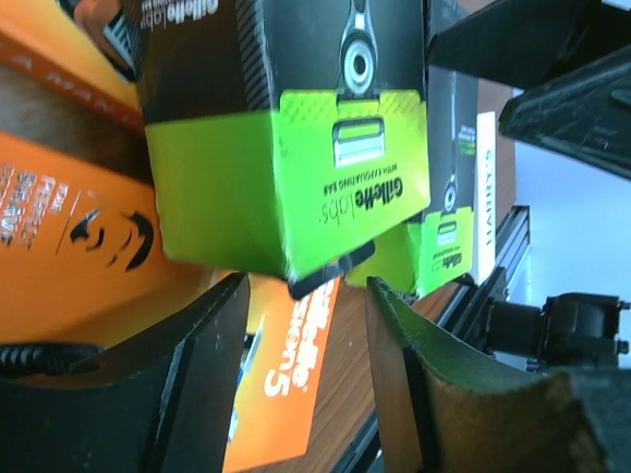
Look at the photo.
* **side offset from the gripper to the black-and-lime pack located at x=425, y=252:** right by 6.7 cm
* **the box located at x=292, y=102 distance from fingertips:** 6.6 cm
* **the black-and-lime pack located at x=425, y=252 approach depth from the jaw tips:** 7.3 cm
